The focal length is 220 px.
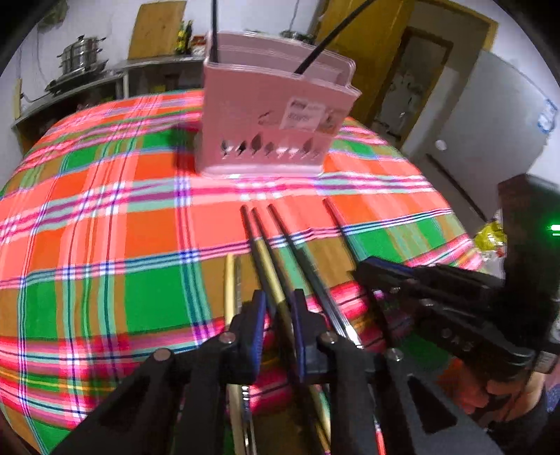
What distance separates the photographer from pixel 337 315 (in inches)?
5.45

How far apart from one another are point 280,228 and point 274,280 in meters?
0.049

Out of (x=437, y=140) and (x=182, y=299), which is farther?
(x=437, y=140)

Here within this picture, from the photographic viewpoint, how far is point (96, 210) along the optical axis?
13.5cm

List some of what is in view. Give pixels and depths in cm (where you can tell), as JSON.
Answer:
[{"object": "steel pot", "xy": [81, 60]}, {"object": "pink utensil basket", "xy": [273, 123], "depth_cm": 17.2}, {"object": "yellow door", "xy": [350, 35]}, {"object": "plaid tablecloth", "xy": [105, 210], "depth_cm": 13.8}, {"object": "gold chopstick", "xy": [270, 266], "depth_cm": 15.2}, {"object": "grey fridge", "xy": [490, 123]}]

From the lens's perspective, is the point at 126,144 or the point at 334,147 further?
the point at 334,147

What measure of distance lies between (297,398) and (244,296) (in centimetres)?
7.4

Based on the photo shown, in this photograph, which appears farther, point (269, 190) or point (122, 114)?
point (122, 114)

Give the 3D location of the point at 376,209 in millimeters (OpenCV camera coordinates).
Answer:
(114, -36, 228)

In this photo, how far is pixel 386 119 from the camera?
9.575 ft

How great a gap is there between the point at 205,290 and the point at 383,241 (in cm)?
17.1

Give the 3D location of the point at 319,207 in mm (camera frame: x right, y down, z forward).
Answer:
(42, -33, 205)

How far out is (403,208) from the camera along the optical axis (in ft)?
0.810

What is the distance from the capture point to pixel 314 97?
0.156 meters

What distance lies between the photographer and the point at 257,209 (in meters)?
0.183

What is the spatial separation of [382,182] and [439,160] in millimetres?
916

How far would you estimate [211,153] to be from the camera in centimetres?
18.1

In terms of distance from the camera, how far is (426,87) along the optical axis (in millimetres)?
2252
